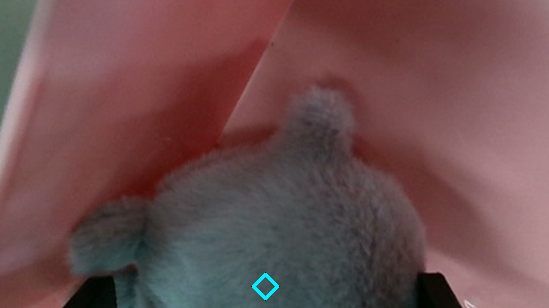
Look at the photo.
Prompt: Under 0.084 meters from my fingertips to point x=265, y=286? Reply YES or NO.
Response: YES

